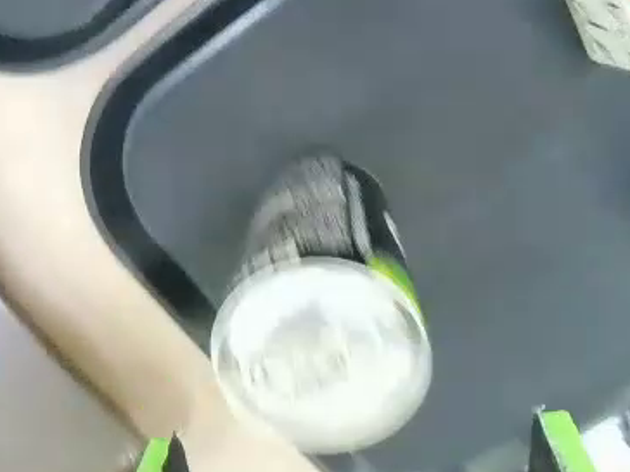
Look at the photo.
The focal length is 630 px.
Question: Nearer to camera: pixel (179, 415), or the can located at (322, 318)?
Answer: The can located at (322, 318)

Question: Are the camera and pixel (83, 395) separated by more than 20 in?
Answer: Nope

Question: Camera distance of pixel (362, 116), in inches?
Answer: Approx. 9.5 in

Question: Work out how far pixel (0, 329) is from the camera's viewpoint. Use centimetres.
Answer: Approx. 27.5 cm

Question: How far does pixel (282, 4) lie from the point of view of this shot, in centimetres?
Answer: Approx. 22.4 cm

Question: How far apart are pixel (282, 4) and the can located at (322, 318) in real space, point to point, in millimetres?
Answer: Approx. 134 mm

